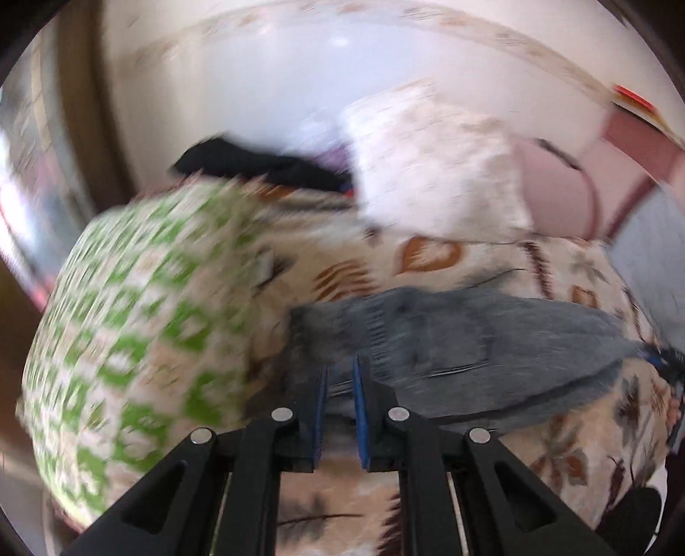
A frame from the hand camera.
- Find how much deeper pixel <341, 235> is than pixel <377, 359> in this image.
(A) 4.5 inches
(B) 33.6 inches
(C) 17.2 inches
(D) 8.8 inches
- D
- Depth to pixel <194, 315>, please.
(A) 2.1 inches
(B) 1.1 inches
(C) 7.2 inches
(D) 3.9 inches
- C
- What is the distance between the camera and pixel <164, 224>?
(A) 14.3 inches
(B) 22.4 inches
(C) 35.0 inches
(D) 9.2 inches
- D
